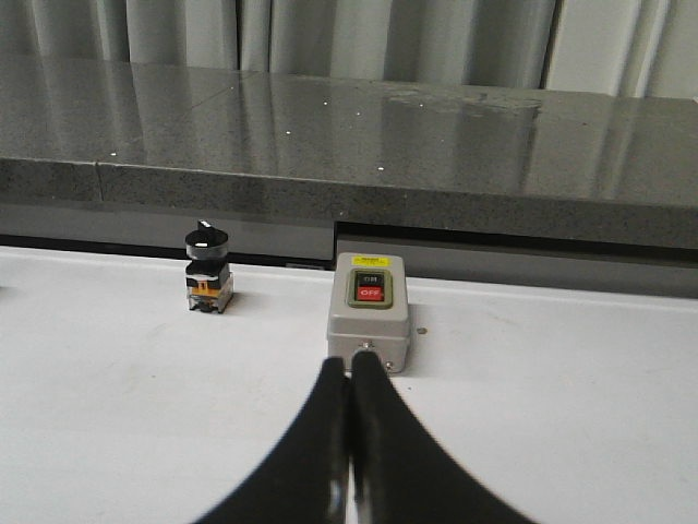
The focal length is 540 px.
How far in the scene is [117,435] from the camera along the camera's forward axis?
0.333 metres

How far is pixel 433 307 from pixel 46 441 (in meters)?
0.310

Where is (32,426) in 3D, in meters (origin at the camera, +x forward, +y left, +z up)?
(0.336, 0.194, -0.110)

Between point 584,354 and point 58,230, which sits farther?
point 58,230

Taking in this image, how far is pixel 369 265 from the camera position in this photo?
43.8 centimetres

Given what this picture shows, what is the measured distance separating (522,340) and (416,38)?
32.15 inches

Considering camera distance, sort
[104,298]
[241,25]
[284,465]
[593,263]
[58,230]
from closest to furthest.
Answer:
[284,465] < [104,298] < [593,263] < [58,230] < [241,25]

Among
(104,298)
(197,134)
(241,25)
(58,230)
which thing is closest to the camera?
(104,298)

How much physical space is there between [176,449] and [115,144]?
352mm

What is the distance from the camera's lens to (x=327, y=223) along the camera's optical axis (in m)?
0.517

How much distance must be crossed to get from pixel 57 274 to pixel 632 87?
0.987 metres

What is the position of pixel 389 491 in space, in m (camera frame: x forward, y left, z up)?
(0.066, -0.005, -0.030)

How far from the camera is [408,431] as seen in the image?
81 millimetres

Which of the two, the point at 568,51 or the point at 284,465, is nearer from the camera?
the point at 284,465

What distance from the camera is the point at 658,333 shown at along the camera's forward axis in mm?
465

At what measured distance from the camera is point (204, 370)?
391 mm

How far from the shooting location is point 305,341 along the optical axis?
42.9 centimetres

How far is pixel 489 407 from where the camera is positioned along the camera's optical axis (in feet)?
1.217

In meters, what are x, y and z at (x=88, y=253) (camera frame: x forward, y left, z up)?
(0.542, 0.257, -0.005)

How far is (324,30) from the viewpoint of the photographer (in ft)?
3.528

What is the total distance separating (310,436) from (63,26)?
1.244m

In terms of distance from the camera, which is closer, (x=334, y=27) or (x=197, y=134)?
(x=197, y=134)

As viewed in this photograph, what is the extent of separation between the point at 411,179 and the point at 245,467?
294 millimetres
